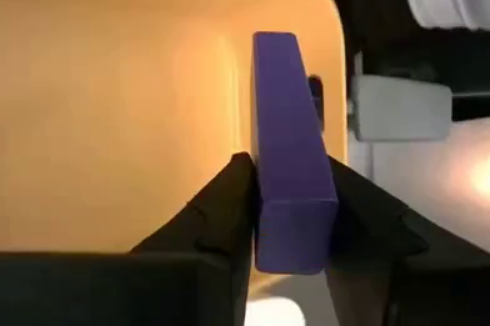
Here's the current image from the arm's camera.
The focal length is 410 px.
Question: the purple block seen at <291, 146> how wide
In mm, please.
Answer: 16 mm

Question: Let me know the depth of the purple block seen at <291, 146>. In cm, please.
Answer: 9.0 cm

